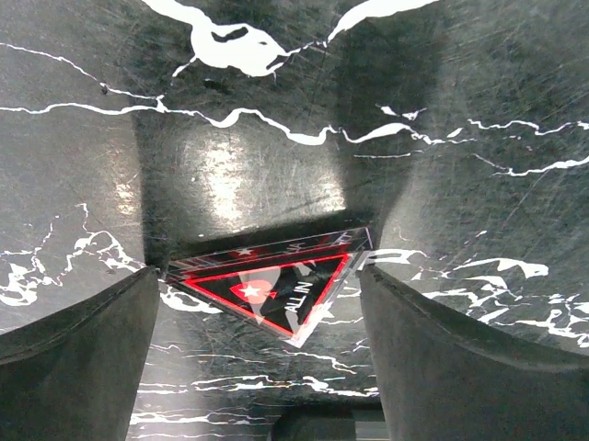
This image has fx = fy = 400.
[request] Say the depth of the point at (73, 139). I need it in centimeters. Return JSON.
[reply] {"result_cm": 10}
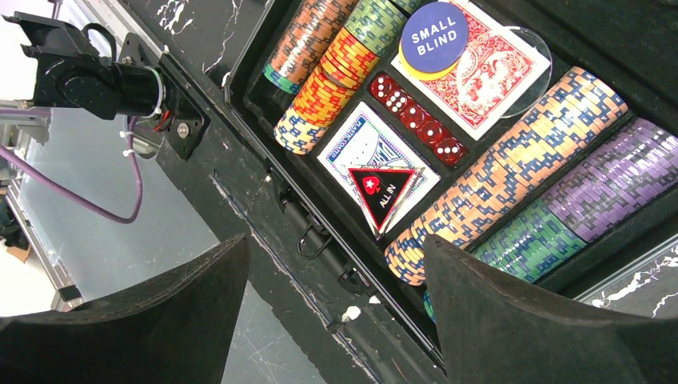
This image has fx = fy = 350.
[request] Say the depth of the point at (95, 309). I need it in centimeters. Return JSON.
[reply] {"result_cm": 7}
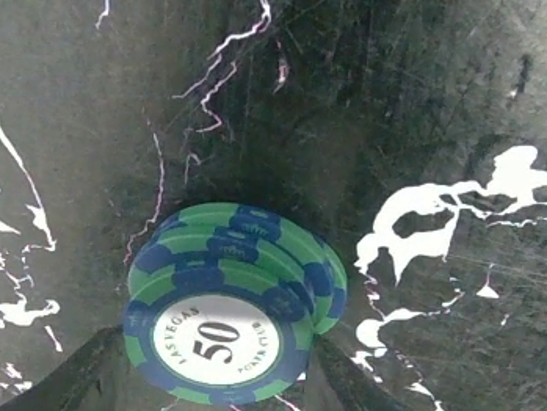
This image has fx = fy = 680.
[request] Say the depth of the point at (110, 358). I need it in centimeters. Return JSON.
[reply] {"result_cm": 12}
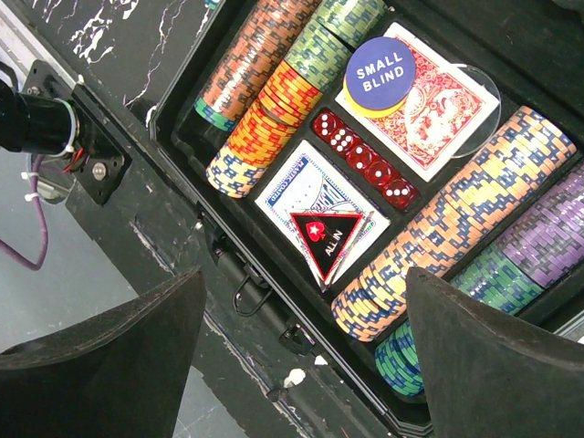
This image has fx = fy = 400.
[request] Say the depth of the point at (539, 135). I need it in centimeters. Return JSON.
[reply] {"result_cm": 21}
